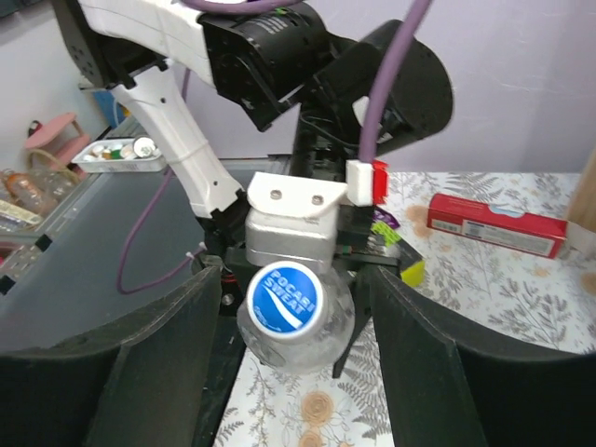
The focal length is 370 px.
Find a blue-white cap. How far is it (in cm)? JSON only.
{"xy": [286, 303], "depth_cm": 13.3}
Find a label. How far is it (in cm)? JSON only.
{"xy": [526, 242], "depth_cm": 52.9}
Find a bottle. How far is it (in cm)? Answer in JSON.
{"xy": [294, 318], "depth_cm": 13.1}
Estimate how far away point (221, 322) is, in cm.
55.6
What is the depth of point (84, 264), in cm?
70.4
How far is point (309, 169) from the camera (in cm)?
25.5
